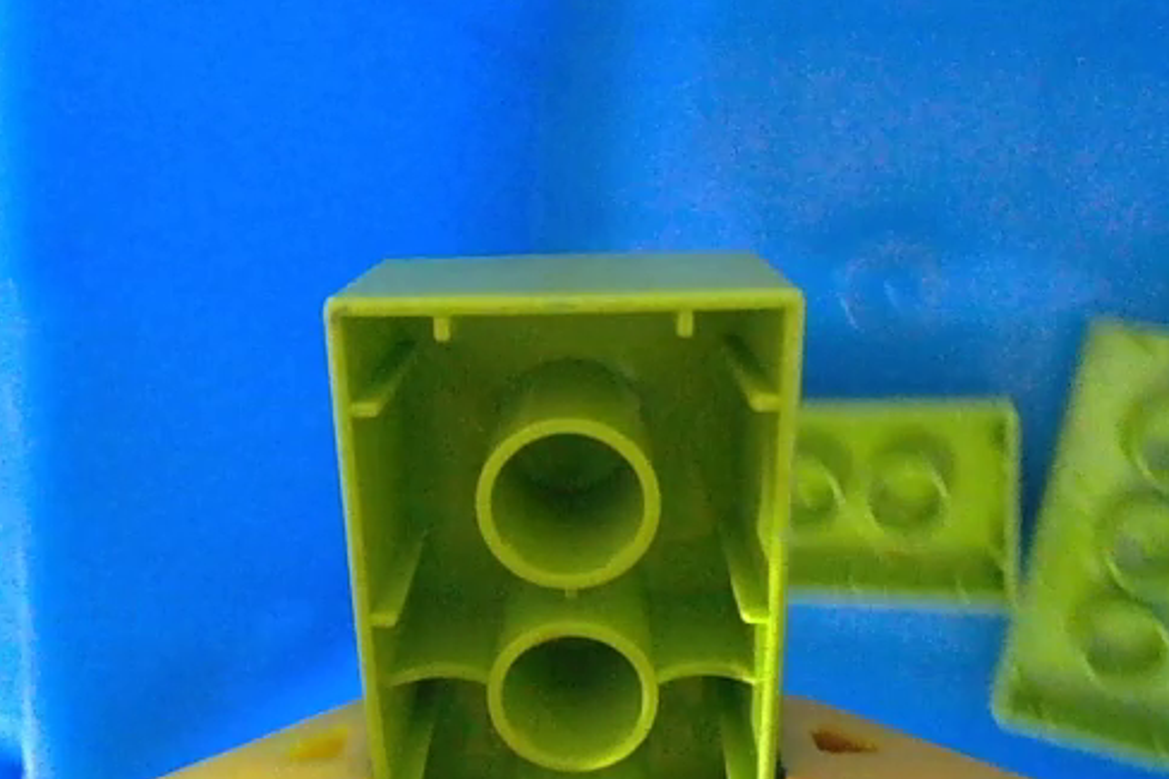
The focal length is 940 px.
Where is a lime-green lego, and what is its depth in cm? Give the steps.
Position in the image: (568, 427)
Opposite edges: (355, 611), (784, 611)
Size in the image = 784 - 355 = 429 px
Physical size: about 3.2 cm
Depth = focal length * physical size / size in the image = 940 * 3.2 / 429 = 7.0 cm
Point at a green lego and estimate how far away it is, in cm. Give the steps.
Position in the image: (904, 499)
Opposite edges: (901, 600), (908, 403)
Size in the image = sqrt((908 - 901)^2 + (600 - 403)^2) = 197 px
Physical size: about 3.2 cm
Depth = focal length * physical size / size in the image = 940 * 3.2 / 197 = 15.3 cm
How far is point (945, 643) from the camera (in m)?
0.160
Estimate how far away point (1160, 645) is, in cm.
14.0
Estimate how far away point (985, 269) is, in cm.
15.0
